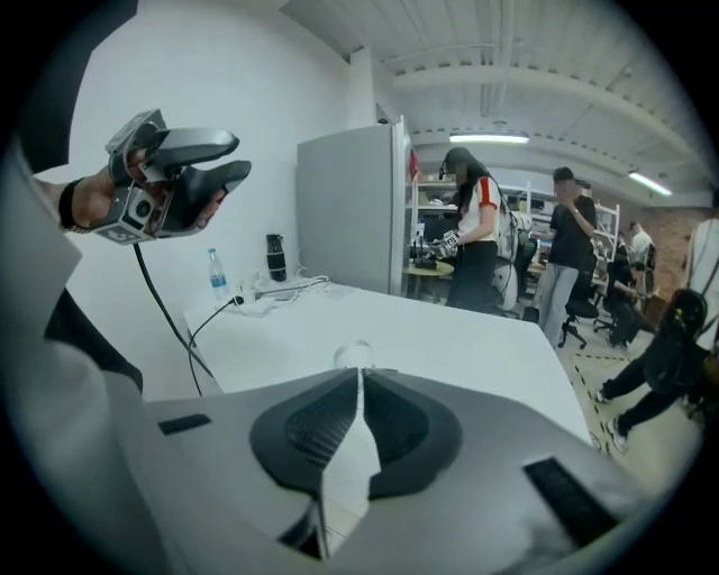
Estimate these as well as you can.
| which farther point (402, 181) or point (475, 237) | Point (475, 237). |
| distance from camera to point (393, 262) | 0.734 m. |
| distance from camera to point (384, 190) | 0.654 m. |
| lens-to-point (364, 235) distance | 0.753 m. |
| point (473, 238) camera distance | 0.978 m. |
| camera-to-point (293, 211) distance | 0.875 m. |
